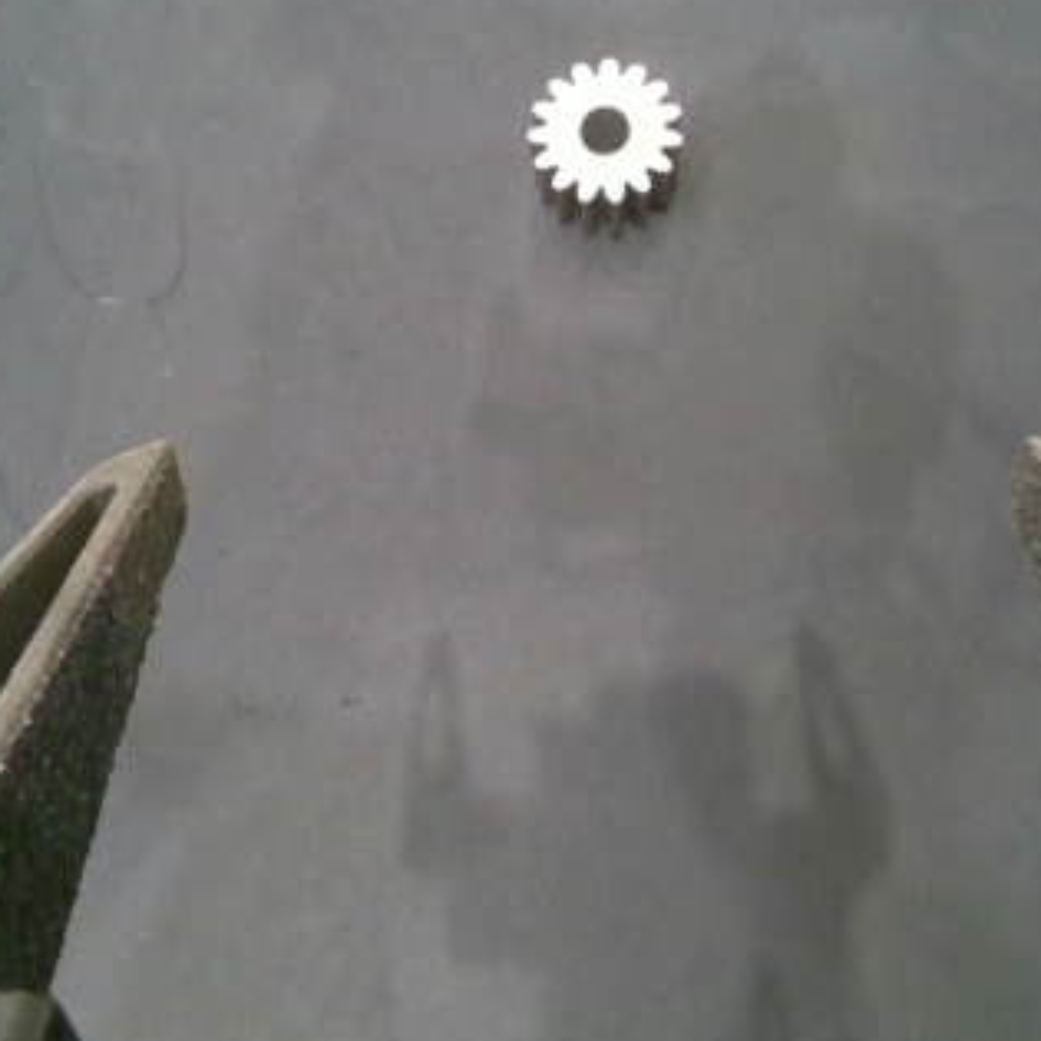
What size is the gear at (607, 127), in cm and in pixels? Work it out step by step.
Real size ≈ 4.6 cm
Edges: (590, 233), (618, 63)
Size in the image = √((618 − 590)² + (233 − 63)²) = 172 px
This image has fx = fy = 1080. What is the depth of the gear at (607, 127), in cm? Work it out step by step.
Distance from the camera = focal length × real size ÷ size in the image = 1080 × 4.6 ÷ 172 = 28.9 cm
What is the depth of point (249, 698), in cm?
31.1
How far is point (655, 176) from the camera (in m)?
0.30
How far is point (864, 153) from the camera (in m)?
0.31
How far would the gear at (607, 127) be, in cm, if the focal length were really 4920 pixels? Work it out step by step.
Distance from the camera = focal length × real size ÷ size in the image = 4920 × 4.6 ÷ 172 = 131.6 cm
